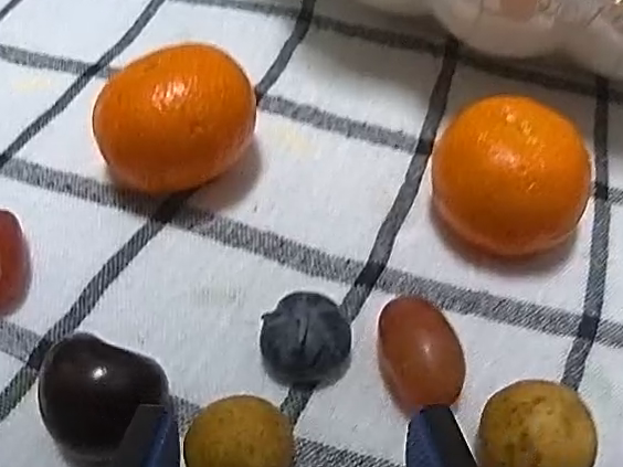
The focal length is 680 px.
After releasing the small tan fruit @ <240, 446>, which way in the camera image should the wrist move to get to the dark cherry @ <96, 391>, right or left?
Answer: Left.
Sweeping your eyes across this photo in one direction, from which side, right or left, should you start so that the small tan fruit @ <240, 446> is seen before the dark cherry @ <96, 391>?
Answer: Right.
